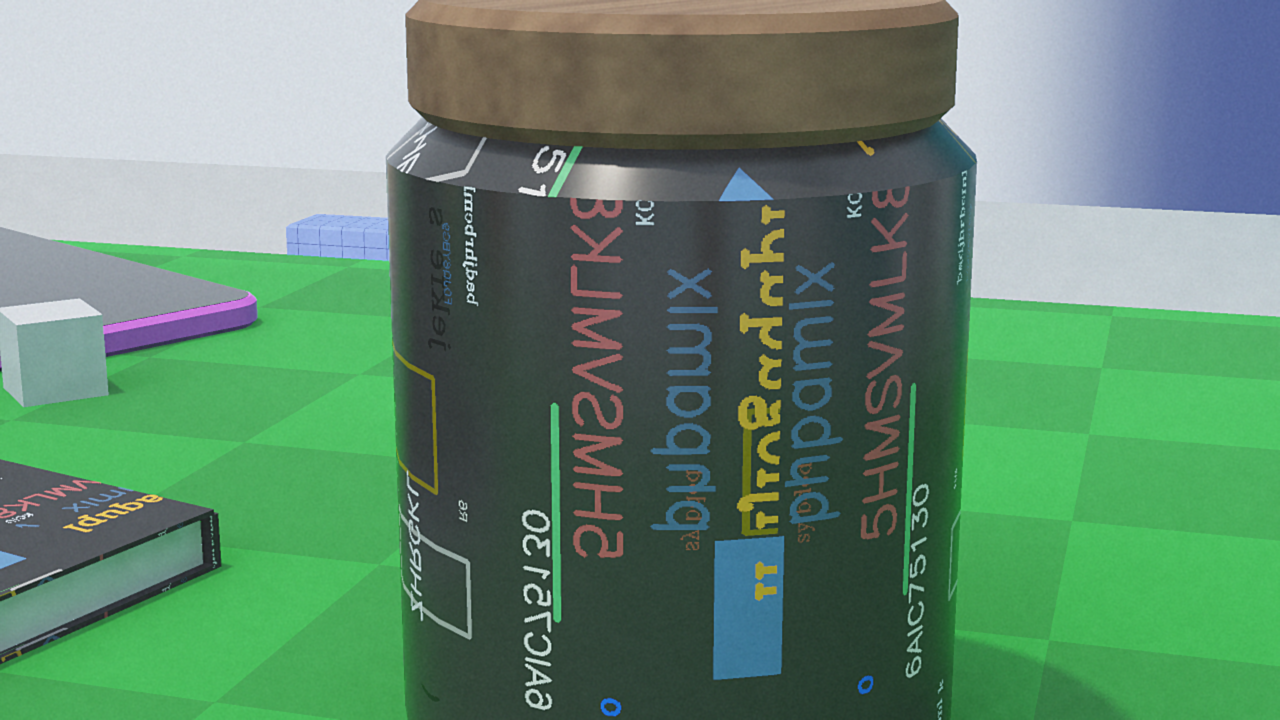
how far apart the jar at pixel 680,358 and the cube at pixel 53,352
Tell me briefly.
Estimated: 255 mm.
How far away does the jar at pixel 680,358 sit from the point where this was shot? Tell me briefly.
206 mm.
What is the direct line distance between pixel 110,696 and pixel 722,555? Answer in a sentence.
The distance is about 109 mm.
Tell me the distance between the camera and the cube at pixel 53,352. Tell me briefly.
Depth: 419 mm.
